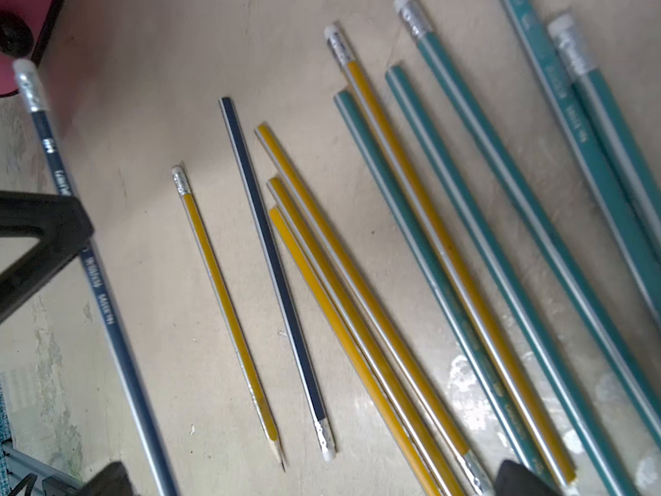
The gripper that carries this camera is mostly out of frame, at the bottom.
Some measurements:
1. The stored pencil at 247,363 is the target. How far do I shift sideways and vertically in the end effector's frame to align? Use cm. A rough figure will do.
4 to the left / 6 down
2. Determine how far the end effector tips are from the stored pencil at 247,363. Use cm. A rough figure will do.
14
